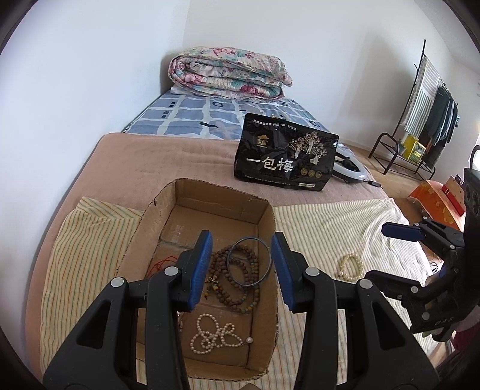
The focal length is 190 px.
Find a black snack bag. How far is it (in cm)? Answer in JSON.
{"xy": [285, 156], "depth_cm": 40.4}
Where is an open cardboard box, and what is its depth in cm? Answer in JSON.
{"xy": [267, 216], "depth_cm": 28.7}
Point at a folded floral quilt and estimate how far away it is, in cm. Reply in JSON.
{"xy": [228, 72], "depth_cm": 91.1}
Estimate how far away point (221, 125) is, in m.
0.65
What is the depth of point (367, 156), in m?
1.76
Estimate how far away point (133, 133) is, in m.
0.47
